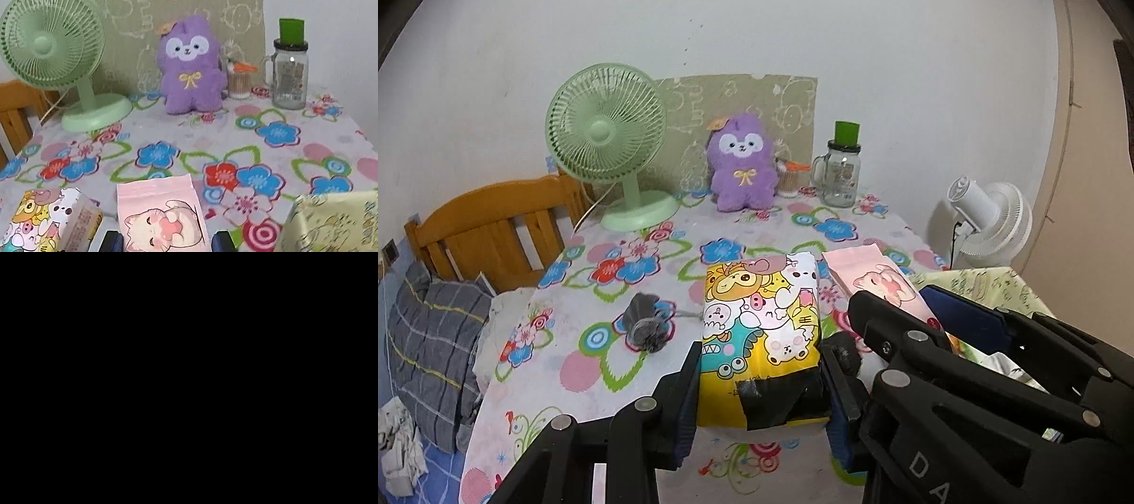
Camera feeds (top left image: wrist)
Do you know how wide the purple plush toy seen at [192, 64] is?
Around 13.1 cm
I want to know how far the yellow fabric bin seen at [316, 225] is from the camera.
Around 22.4 cm
